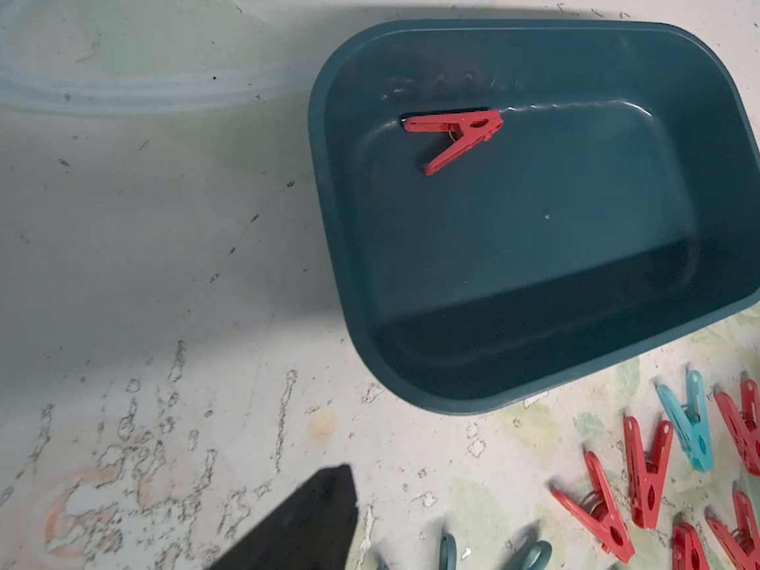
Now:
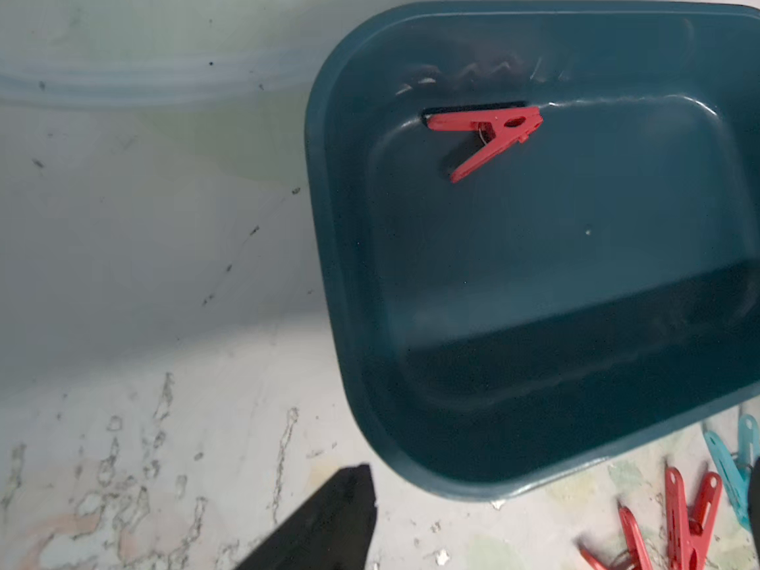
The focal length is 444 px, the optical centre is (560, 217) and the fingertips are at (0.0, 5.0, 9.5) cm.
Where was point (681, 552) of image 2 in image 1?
[640, 489]
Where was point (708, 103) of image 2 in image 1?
[644, 106]
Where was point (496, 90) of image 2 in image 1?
[462, 97]
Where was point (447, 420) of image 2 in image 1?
[434, 372]
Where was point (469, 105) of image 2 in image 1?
[439, 110]
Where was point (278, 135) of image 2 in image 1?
[273, 138]
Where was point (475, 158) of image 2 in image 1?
[446, 154]
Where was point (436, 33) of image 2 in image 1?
[409, 50]
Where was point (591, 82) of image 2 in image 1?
[544, 89]
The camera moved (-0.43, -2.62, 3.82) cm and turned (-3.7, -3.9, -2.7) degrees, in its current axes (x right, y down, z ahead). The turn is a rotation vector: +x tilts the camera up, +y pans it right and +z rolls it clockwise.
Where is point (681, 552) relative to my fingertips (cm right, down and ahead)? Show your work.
Same point in image 1: (640, 489)
Lens distortion: small
Without the rotation = (640, 489) rotated by (3.7, 3.9, 2.7) degrees = (656, 458)
Shift in y = 458 - 552 = -94 px
Pixels from centre = 458 - 217 = 241 px
Depth = (focal length * move down - pixels from centre * move ahead) / shift = (444 * (-2.62) - 241 * 3.82) / (-94) = (-1163.28 - 920.62) / (-94) = -2083.9 / (-94) = 22.2 cm
Right of the camera: about 6.0 cm
Down from the camera: about 15.7 cm
From the fingertips = (right, down, depth) - fingertips = (6.0, 15.7, 22.2) - (0.0, 5.0, 9.5) = (6.0, 10.7, 12.7) cm
Is that point where the fingertips would close? no
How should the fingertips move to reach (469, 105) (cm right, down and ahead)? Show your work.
Same point in image 1: (439, 110)
Lens distortion: small
Without the rotation = (439, 110) rotated by (3.7, 3.9, 2.7) degrees = (475, 76)
Shift in y = 76 - 105 = -29 px
Pixels from centre = 76 - 217 = -141 px
Depth = (focal length * move down - pixels from centre * move ahead) / shift = (444 * (-2.62) - (-141) * 3.82) / (-29) = (-1163.28 - (-538.62)) / (-29) = -624.66 / (-29) = 21.5 cm
Right of the camera: about -4.4 cm
Down from the camera: about -5.1 cm
From the fingertips = (right, down, depth) - fingertips = (-4.4, -5.1, 21.5) - (0.0, 5.0, 9.5) = (-4.4, -10.1, 12.0) cm
Is that point where the fingertips would close? no
